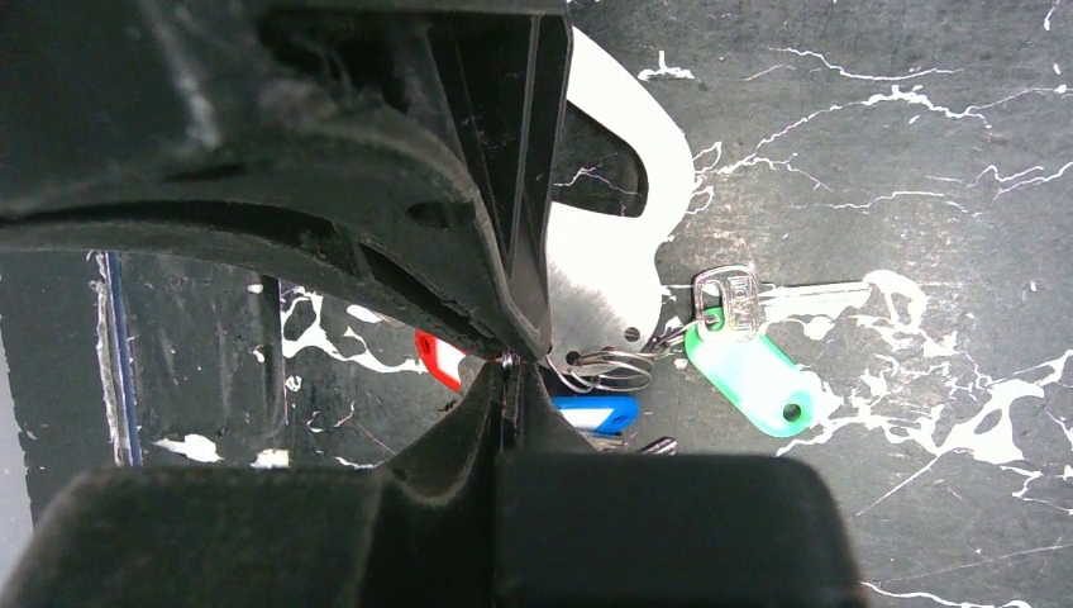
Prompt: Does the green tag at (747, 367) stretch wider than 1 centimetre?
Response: Yes.

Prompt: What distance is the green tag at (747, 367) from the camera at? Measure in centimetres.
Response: I'd say 17.7 centimetres.

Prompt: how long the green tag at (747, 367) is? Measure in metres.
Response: Approximately 0.041 metres.

